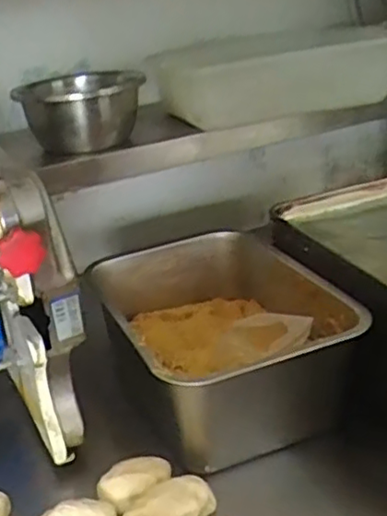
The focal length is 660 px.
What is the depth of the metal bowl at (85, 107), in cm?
95.3
